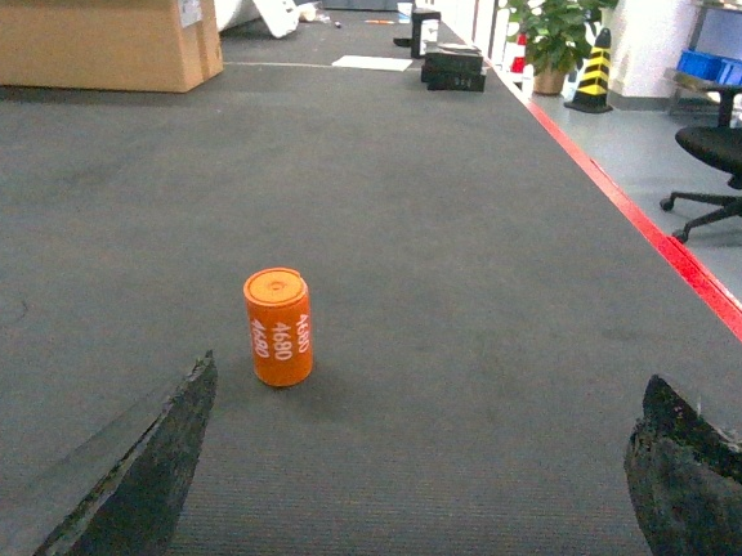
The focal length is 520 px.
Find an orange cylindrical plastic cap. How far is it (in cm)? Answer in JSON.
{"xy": [277, 297], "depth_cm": 35.6}
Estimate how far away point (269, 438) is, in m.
0.354
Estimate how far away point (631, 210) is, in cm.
68.6
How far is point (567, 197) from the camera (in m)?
0.720
